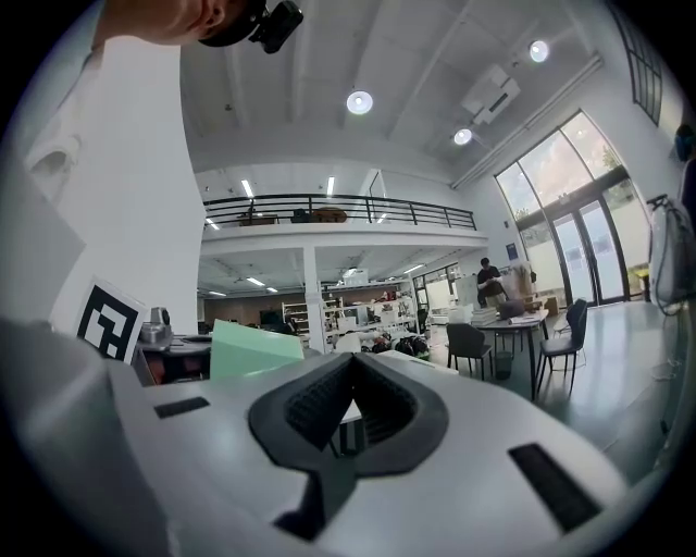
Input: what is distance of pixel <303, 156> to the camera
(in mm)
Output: 3695 mm
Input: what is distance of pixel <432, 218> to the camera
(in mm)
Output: 4352 mm
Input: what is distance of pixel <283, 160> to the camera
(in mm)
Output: 3569 mm
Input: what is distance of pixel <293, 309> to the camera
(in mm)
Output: 7462 mm
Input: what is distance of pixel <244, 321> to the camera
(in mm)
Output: 6642 mm
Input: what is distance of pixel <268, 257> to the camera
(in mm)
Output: 3854 mm
